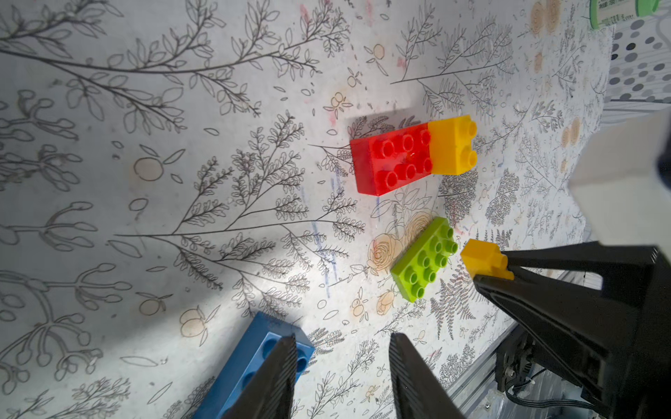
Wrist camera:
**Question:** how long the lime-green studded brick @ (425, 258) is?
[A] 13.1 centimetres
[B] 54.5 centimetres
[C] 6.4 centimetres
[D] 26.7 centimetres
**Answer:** C

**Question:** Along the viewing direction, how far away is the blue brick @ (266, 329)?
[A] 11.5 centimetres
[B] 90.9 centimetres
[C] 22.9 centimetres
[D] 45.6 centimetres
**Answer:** A

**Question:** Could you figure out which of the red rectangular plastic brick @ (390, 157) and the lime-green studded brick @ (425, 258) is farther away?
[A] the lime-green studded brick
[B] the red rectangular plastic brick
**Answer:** A

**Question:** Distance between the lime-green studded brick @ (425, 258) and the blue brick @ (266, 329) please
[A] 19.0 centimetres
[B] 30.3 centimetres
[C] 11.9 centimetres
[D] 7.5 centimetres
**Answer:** C

